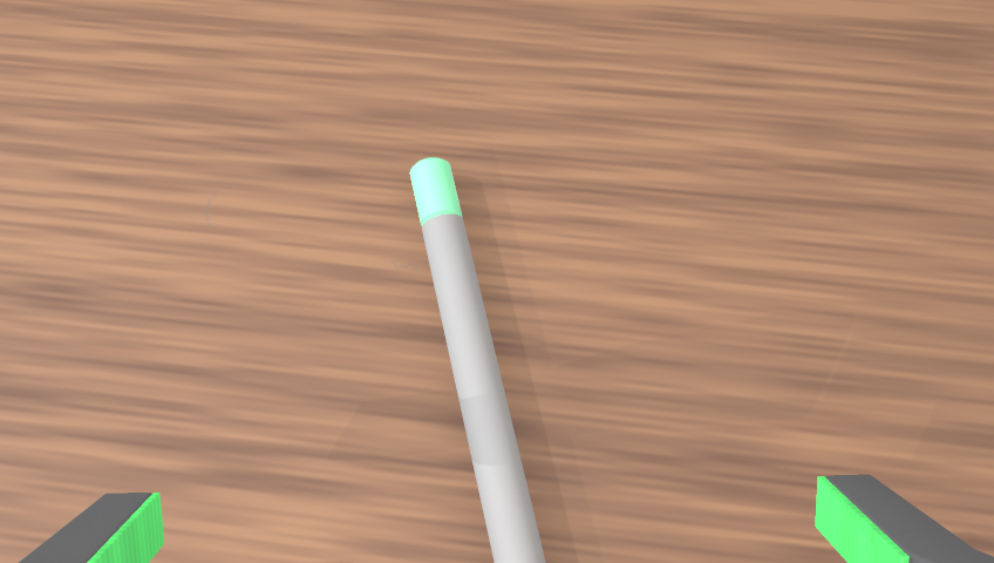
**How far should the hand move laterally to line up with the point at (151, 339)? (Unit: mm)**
72 mm left or so.

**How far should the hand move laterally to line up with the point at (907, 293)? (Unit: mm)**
89 mm right or so.

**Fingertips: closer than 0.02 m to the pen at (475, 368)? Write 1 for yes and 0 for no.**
0

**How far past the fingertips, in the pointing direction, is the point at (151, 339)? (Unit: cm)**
4.2 cm.

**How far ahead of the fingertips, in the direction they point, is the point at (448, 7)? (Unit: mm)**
85 mm ahead.

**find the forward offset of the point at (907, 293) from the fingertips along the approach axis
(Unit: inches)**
Around 1.5 in to go.

